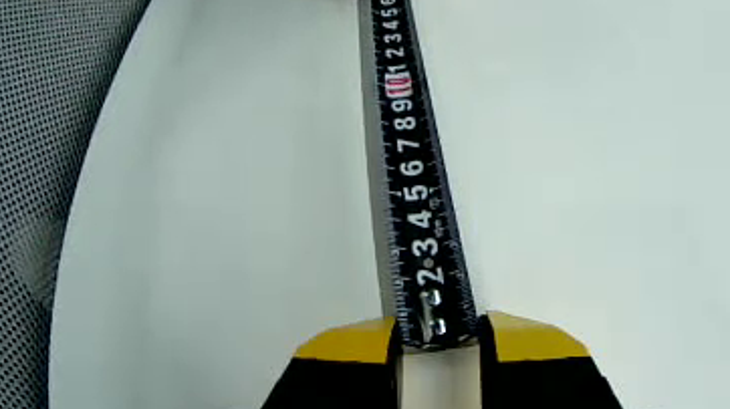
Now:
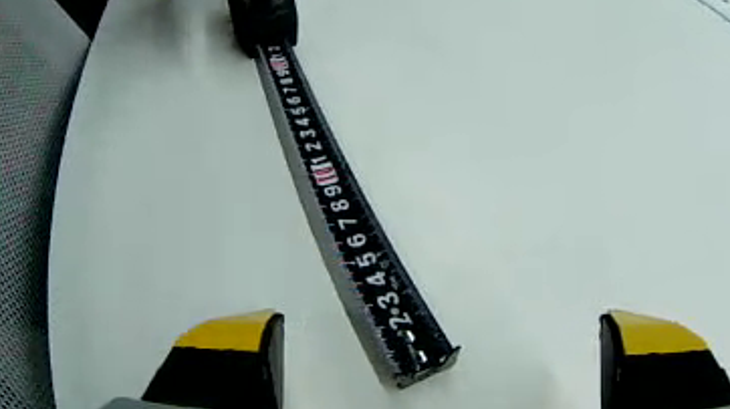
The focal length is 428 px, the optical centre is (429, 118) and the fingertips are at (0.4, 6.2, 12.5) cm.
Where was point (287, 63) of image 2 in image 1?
[396, 0]
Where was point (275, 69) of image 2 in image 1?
[379, 4]
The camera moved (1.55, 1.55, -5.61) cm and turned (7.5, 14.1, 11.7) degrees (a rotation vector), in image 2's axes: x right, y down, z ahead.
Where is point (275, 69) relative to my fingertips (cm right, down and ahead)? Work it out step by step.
Same point in image 1: (379, 4)
Lens distortion: too large to triangulate
Depth ~ 25.4 cm
Right of the camera ~ -9.6 cm
Down from the camera ~ -3.1 cm
Offset = (right, down, depth) - fingertips = (-9.6, -3.1, 25.4) - (0.4, 6.2, 12.5) = (-10.0, -9.3, 12.9) cm
Between the fingers? no
